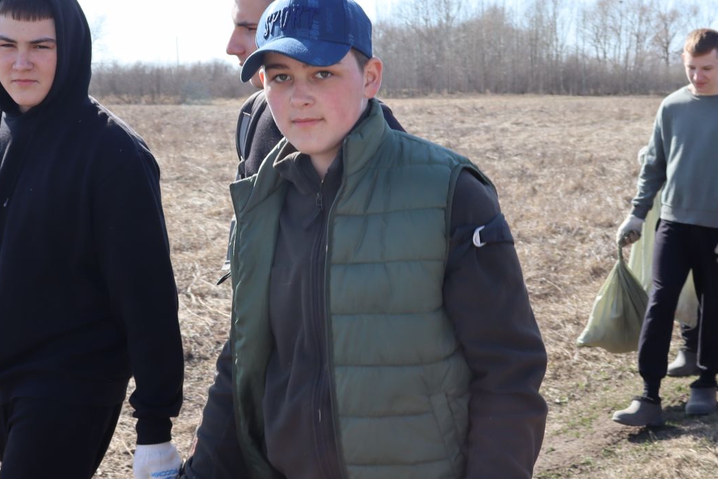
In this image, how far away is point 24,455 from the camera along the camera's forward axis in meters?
2.39

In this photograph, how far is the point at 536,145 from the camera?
19.2 metres

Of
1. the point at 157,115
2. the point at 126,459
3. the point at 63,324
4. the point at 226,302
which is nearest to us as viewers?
the point at 63,324

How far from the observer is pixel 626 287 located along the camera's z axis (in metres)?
5.32

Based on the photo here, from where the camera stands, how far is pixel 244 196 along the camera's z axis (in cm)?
209

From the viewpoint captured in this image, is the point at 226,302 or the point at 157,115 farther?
the point at 157,115

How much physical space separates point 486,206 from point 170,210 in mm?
9397

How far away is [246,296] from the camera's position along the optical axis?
6.67 ft

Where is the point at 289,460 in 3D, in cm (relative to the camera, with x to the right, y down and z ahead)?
(-15, 47, 202)

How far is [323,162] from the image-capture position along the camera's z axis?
80.1 inches

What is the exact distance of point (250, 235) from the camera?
6.77 ft

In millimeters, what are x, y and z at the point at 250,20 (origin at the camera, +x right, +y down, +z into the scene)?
(-326, -663, 2798)

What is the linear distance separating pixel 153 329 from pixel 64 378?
0.92ft

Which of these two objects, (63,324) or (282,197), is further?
(63,324)

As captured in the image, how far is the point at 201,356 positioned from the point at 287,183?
411 cm

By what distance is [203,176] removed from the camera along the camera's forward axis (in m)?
14.0

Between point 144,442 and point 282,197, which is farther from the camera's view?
point 144,442

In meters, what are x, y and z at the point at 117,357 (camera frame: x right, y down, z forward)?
(-0.67, 0.33, 2.56)

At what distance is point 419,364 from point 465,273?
201 millimetres

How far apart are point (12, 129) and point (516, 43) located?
60797 millimetres

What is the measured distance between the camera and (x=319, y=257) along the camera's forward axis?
1.94 m

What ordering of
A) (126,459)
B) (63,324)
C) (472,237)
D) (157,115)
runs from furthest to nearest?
(157,115) > (126,459) > (63,324) > (472,237)

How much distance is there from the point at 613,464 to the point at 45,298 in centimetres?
305
